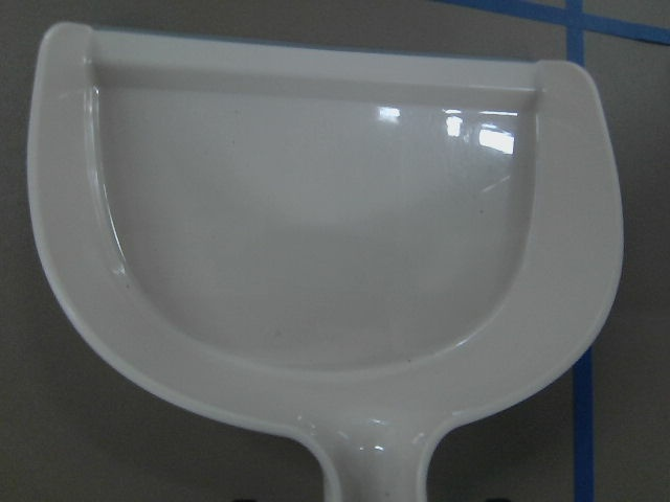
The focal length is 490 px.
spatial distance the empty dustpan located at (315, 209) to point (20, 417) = 14.7 centimetres
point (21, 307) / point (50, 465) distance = 6.4 centimetres
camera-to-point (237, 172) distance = 21.9 centimetres
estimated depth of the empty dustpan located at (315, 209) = 22.2 centimetres
